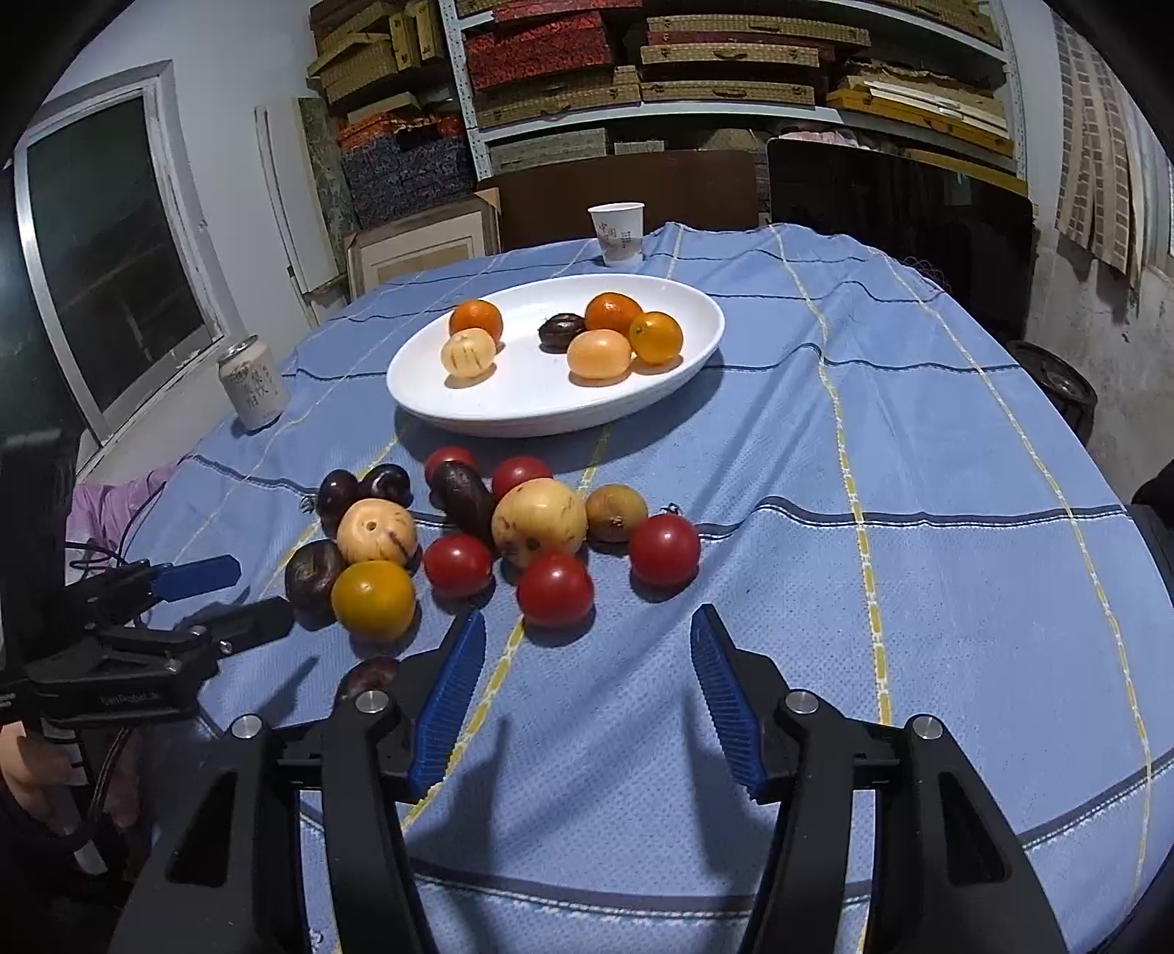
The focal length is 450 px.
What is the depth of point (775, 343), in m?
0.331
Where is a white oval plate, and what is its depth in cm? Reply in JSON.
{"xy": [514, 419], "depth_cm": 23.3}
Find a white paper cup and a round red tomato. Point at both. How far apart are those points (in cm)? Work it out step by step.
White paper cup: at (618, 234), depth ≈ 51.1 cm
Round red tomato: at (555, 589), depth ≈ 16.5 cm
Difference across the image ≈ 37.9 cm
Depth difference = 51.1 − 16.5 = 34.6 cm
Straight-line distance = √(difference across the image² + depth difference²) = √(37.9² + 34.6²) = 51.3 cm
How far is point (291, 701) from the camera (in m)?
0.160
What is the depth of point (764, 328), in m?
0.355
